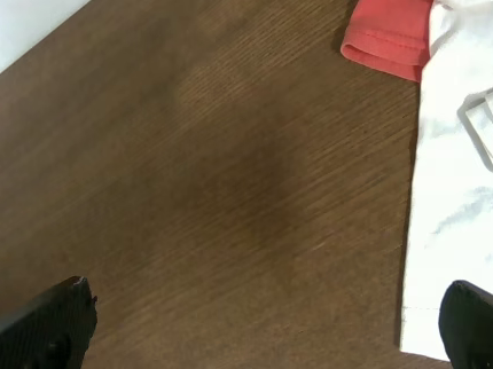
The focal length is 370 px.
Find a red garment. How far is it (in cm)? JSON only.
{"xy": [386, 36], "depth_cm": 20.3}
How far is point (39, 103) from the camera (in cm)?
29.9
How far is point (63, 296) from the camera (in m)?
0.081
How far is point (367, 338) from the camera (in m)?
0.187
